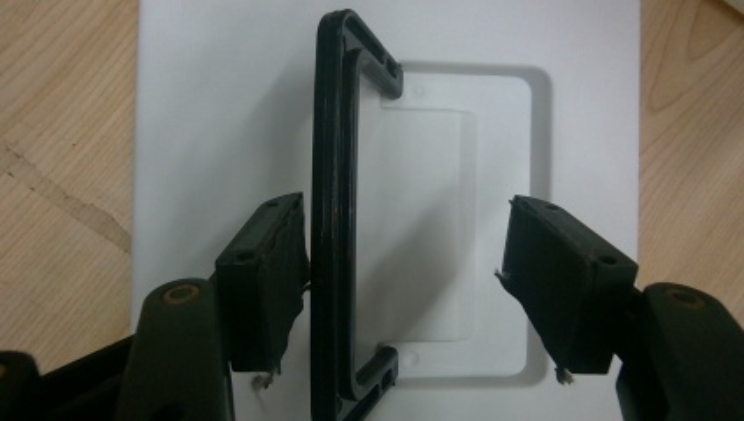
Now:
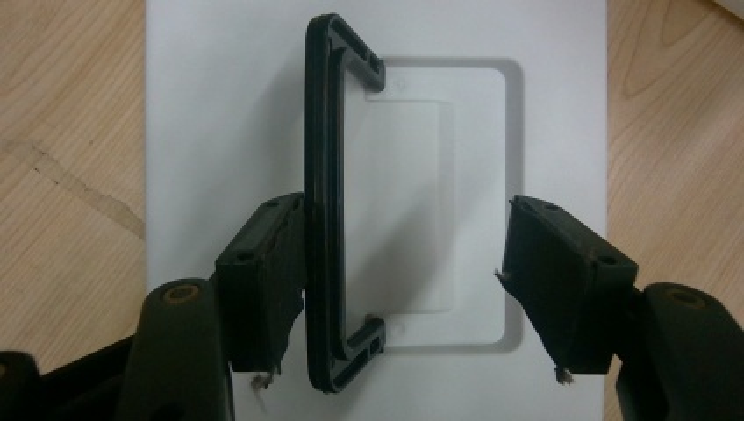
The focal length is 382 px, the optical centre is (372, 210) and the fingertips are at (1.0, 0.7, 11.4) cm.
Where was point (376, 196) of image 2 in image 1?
[387, 207]
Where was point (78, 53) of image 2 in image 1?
[62, 47]
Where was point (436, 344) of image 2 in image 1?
[452, 376]
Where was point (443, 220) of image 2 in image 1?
[461, 228]
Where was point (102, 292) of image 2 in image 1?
[80, 311]
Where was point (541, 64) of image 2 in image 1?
[570, 71]
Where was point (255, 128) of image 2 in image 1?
[258, 134]
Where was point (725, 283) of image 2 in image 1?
out of view
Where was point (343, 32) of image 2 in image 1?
[358, 31]
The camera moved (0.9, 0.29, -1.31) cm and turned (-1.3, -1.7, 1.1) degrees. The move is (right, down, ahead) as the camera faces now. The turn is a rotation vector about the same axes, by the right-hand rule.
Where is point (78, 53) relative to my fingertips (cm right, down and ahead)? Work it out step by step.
Match in image 1: (62, 47)
Lens distortion: small
With the camera's turn undone = (62, 47) rotated by (1.3, 1.7, -1.1) degrees = (74, 46)
Shift in y = 46 − 53 = -7 px, too small to triangulate
Depth by eye ≈ 16.8 cm
Right of the camera ≈ -13.1 cm
Down from the camera ≈ -7.0 cm
Offset = (right, down, depth) − fingertips = (-13.1, -7.0, 16.8) − (1.0, 0.7, 11.4) = (-14.1, -7.7, 5.4) cm
Between the fingers? no
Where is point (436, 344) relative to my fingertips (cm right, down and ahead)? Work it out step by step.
Match in image 1: (452, 376)
Lens distortion: small
With the camera's turn undone = (452, 376) rotated by (1.3, 1.7, -1.1) degrees = (466, 365)
Shift in x = 466 − 436 = 30 px
Pixels from centre = 466 − 372 = 94 px
Depth = (focal length × move right − pixels from centre × move ahead) ÷ shift = (382 × 0.9 − 94 × (-1.31)) ÷ 30 = (343.8 − (-123.14)) ÷ 30 = 466.94 ÷ 30 = 15.6 cm
Right of the camera = (x − centre x) × depth ÷ focal length = (436 − 372) × 15.6 ÷ 382 = 2.6 cm
Down from the camera = (y − centre y) × depth ÷ focal length = (344 − 210) × 15.6 ÷ 382 = 5.5 cm
Offset = (right, down, depth) − fingertips = (2.6, 5.5, 15.6) − (1.0, 0.7, 11.4) = (1.6, 4.8, 4.2) cm
Between the fingers? no
